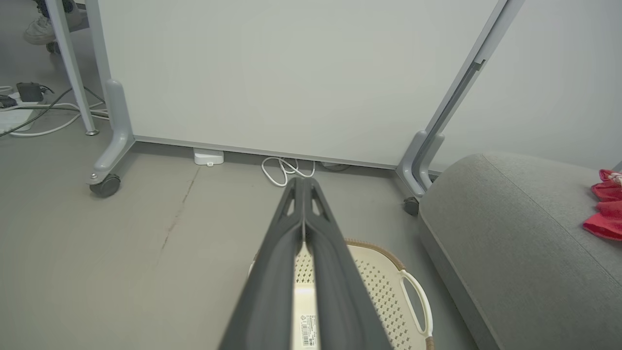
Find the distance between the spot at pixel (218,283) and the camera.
507 mm
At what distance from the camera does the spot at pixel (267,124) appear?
744 mm
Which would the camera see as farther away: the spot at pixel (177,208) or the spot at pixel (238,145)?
the spot at pixel (238,145)
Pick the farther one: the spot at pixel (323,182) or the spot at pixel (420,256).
the spot at pixel (323,182)
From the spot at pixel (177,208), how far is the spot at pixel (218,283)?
245 mm
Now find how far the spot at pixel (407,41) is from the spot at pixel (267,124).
464 mm
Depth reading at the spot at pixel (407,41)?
642 mm
